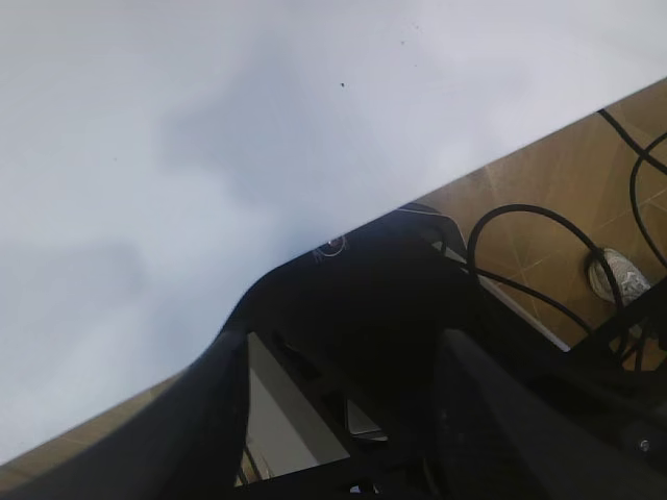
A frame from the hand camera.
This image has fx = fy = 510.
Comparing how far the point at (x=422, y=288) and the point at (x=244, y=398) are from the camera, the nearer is the point at (x=244, y=398).
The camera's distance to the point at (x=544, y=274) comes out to 46.7 inches.
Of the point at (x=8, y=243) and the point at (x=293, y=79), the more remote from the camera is the point at (x=293, y=79).
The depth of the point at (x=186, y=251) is 9.5 inches.
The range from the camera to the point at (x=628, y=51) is 12.6 inches.
